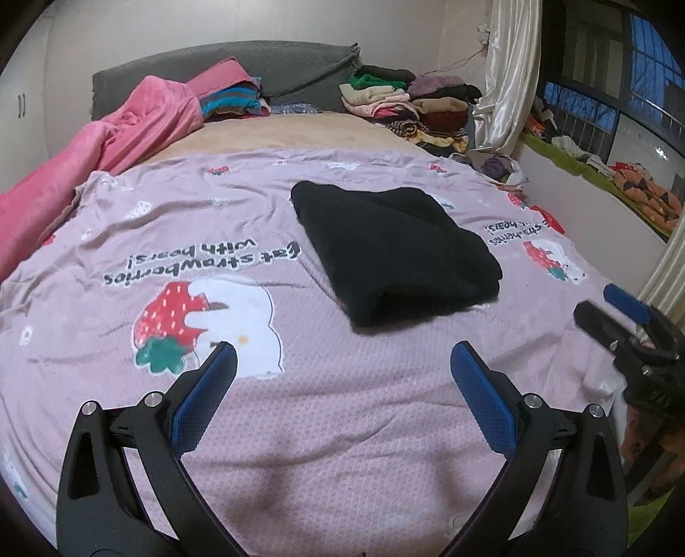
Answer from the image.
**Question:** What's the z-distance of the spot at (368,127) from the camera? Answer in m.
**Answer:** 1.266 m

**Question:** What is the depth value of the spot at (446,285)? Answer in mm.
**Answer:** 247 mm

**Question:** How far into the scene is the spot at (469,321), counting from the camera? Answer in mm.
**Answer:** 256 mm

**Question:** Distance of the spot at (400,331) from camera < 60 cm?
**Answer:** yep

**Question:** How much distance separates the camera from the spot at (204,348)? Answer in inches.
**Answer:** 8.0 in

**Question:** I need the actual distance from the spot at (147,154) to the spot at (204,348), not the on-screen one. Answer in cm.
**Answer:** 91.8 cm

